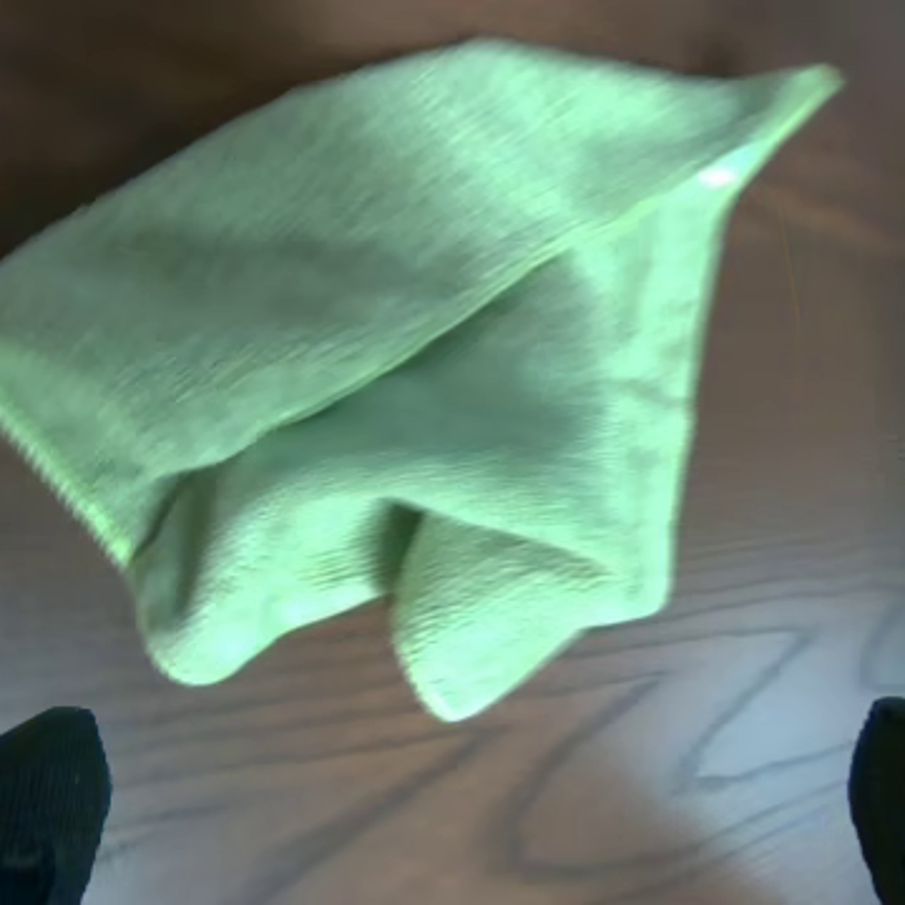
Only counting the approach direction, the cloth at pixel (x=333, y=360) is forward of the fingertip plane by 0.112 m.
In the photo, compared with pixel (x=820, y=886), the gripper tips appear higher.
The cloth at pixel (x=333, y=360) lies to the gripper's left.
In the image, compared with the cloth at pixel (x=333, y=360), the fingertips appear lower.
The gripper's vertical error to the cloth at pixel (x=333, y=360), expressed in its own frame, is 0.007 m up.
